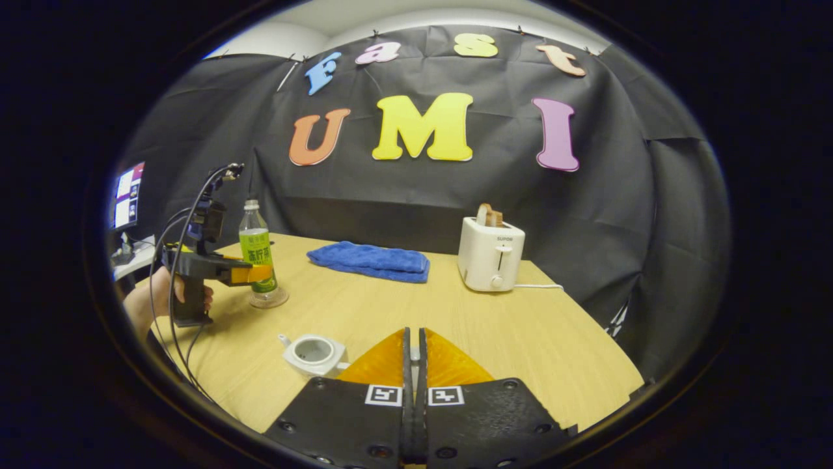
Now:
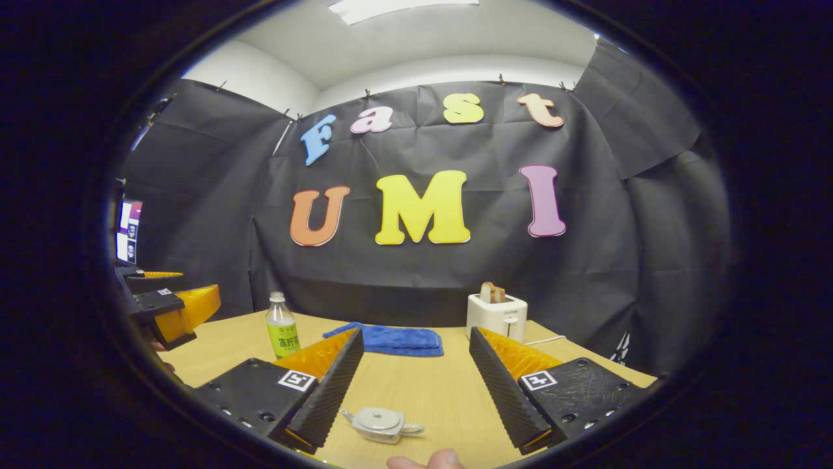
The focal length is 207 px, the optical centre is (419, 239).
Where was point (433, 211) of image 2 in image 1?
[434, 128]
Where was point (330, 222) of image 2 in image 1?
[328, 141]
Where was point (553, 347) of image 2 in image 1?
[546, 296]
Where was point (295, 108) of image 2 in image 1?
[301, 52]
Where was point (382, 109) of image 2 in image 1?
[389, 44]
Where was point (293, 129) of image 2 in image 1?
[297, 69]
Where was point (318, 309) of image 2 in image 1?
[313, 230]
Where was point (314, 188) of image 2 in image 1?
[315, 113]
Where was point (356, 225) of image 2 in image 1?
[354, 142]
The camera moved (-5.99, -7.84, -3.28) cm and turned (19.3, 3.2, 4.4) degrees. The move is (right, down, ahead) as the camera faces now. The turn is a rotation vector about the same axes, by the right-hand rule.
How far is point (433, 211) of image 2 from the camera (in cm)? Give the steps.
Same point in image 1: (434, 128)
Lens distortion: too large to triangulate
Depth by eye ≈ 74.8 cm
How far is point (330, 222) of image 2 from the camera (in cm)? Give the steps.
Same point in image 1: (328, 141)
Lens distortion: too large to triangulate
Depth by eye ≈ 81.0 cm
